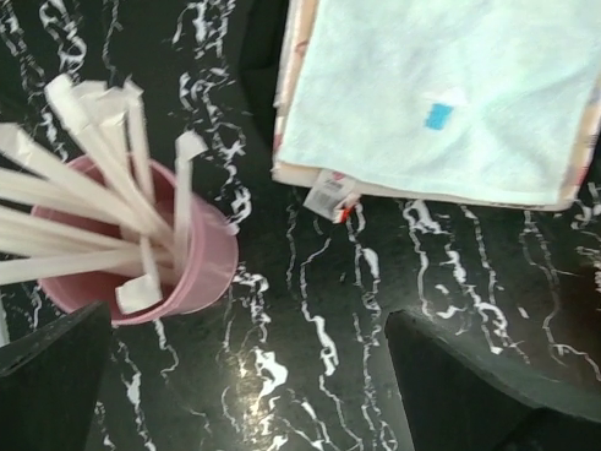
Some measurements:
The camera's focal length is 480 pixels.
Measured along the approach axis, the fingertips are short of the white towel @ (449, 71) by 281mm.
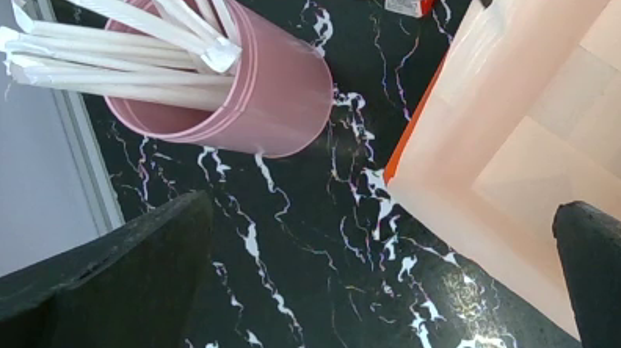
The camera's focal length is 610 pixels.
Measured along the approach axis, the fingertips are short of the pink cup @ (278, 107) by 209mm.
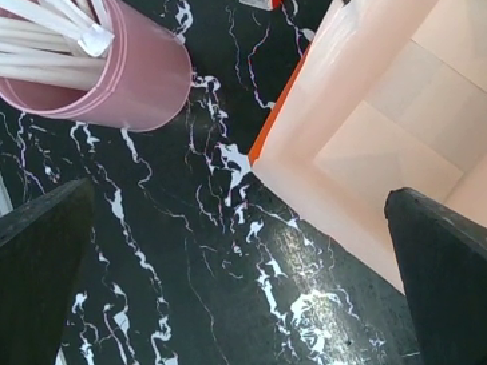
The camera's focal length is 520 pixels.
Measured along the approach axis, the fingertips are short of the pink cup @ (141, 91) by 204mm.
